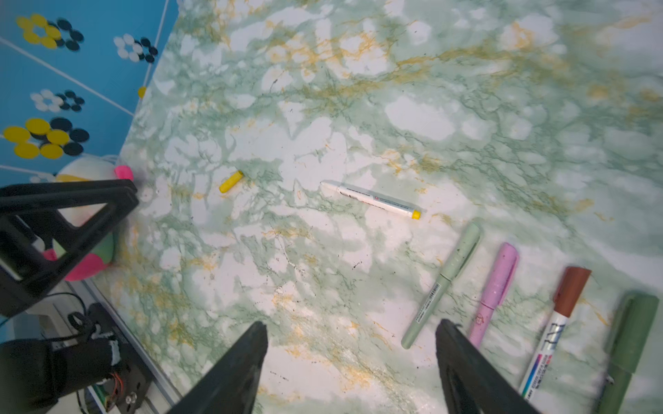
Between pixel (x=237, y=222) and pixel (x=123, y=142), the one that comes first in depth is pixel (x=237, y=222).
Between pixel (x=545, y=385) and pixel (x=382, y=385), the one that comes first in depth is pixel (x=545, y=385).
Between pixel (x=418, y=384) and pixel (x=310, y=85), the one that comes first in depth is pixel (x=418, y=384).
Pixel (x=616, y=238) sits twenty centimetres from the camera.
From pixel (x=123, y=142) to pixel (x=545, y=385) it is seventy-nine centimetres.
